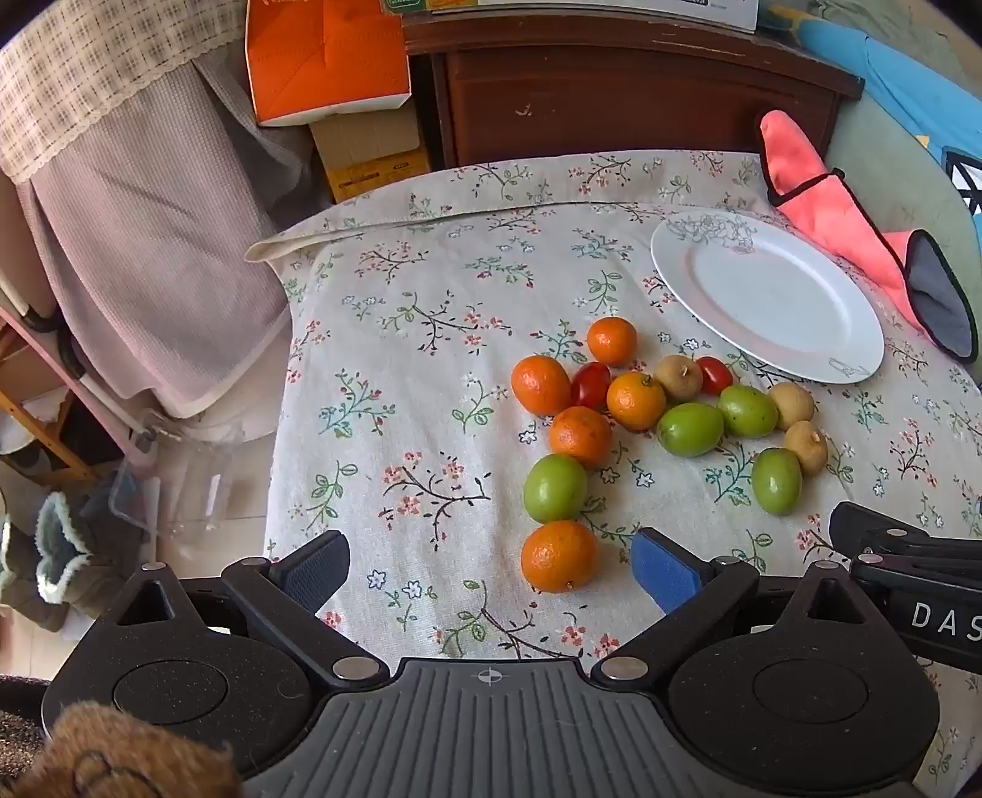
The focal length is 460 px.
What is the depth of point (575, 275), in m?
0.31
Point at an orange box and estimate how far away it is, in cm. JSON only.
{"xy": [318, 59], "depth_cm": 32.9}
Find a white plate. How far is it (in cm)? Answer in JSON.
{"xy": [752, 281], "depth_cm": 30.6}
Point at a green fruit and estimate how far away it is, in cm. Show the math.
Location: (690, 428)
Edges: (690, 402), (690, 457)
Size in pixels = 457 - 402 = 55 px
Real size ≈ 2.8 cm
Distance = focal length * real size / size in pixels = 460 * 2.8 / 55 = 23.4 cm
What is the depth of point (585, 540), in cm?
18.4
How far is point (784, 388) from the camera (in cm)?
22.4
